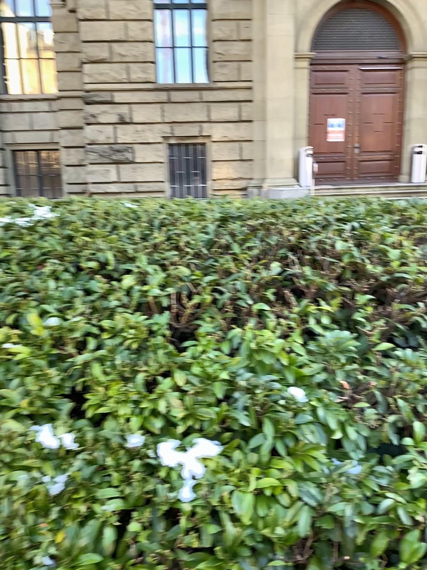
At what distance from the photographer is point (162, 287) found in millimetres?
1937

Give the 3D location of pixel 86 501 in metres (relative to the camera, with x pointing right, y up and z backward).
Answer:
(-0.33, -0.59, -1.25)

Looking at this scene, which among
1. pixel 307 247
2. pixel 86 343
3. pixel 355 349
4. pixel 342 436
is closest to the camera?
pixel 342 436

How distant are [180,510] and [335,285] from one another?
1412 mm

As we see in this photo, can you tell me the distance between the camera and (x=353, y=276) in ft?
7.64

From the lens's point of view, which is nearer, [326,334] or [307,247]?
[326,334]

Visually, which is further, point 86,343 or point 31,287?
point 31,287

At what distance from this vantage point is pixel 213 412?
1.43 m

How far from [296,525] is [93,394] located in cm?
70

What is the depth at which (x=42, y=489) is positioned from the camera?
1.27 meters

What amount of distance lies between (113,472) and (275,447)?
1.53ft

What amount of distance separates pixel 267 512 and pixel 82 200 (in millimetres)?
1837

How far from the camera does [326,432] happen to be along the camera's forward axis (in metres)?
1.41

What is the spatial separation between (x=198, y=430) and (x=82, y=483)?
1.18 ft

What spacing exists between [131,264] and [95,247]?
21 cm

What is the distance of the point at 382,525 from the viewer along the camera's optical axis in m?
1.22

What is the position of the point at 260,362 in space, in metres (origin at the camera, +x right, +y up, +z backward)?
(0.16, -0.28, -1.59)

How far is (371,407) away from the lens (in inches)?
58.0

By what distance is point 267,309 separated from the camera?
183 cm

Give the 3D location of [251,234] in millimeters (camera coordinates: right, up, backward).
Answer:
(189, 219, -2297)

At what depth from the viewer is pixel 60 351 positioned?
1613 mm

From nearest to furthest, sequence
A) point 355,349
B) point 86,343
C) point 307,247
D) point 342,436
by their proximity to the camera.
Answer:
point 342,436 < point 86,343 < point 355,349 < point 307,247

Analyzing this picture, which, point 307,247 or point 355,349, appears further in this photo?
point 307,247
